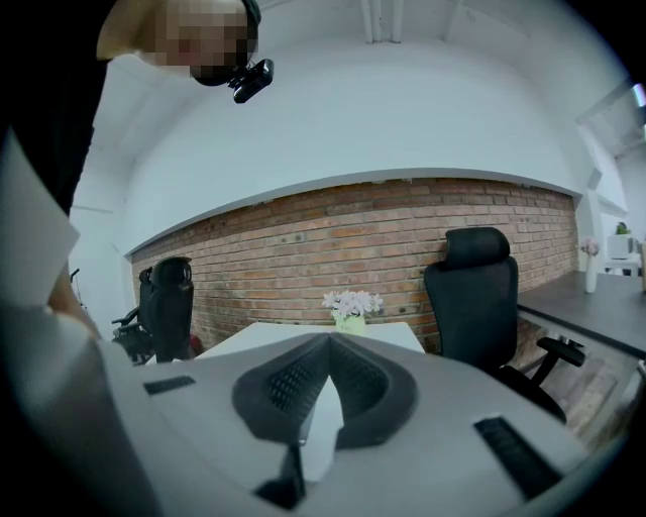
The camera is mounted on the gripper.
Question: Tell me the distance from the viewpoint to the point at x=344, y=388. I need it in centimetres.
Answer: approx. 8.3 cm

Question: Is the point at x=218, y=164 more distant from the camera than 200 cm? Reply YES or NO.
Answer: NO

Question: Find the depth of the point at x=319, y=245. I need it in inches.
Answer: approx. 30.5 in

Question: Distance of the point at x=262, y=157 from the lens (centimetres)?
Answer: approx. 68.2 cm

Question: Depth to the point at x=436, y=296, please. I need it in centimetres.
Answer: approx. 55.9 cm

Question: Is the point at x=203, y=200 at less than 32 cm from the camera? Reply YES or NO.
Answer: NO

